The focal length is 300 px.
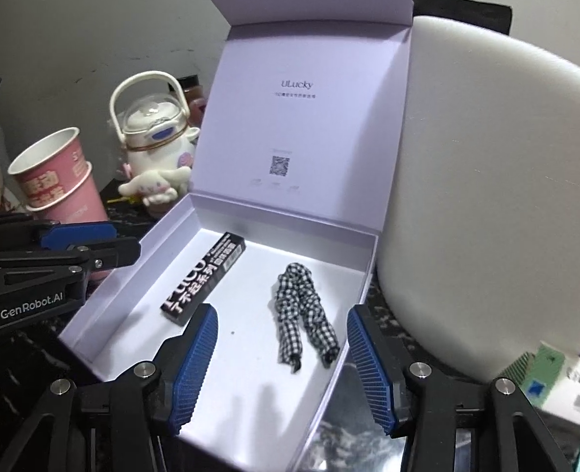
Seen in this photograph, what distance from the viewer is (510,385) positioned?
0.063m

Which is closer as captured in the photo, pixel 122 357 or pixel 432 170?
pixel 432 170

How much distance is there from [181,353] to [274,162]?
242mm

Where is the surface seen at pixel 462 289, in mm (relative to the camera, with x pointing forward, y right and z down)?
(201, 131, 41)

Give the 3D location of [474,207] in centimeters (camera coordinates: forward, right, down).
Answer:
(17.7, 12.5, -1.8)

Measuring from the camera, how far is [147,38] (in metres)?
0.459

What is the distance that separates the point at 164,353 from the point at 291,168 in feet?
0.778

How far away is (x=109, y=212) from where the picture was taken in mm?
425

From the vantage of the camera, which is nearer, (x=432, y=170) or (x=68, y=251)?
(x=68, y=251)

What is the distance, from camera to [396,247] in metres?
0.260

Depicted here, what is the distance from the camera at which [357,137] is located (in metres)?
0.271

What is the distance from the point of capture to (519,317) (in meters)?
0.161

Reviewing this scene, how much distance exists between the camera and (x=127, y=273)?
27.4 centimetres

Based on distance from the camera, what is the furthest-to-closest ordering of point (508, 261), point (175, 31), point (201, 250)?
point (175, 31)
point (201, 250)
point (508, 261)

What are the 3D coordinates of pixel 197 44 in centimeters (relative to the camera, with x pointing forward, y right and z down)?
(45.9, -16.9, -35.4)

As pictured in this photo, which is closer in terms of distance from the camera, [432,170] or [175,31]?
[432,170]

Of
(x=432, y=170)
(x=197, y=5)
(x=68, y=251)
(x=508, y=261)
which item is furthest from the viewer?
(x=197, y=5)

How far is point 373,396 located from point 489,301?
15.3cm

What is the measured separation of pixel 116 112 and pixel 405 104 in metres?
0.634

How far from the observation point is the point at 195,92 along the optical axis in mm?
491

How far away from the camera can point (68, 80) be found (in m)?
0.543

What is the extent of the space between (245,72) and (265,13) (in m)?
0.080

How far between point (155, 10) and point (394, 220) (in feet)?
1.846
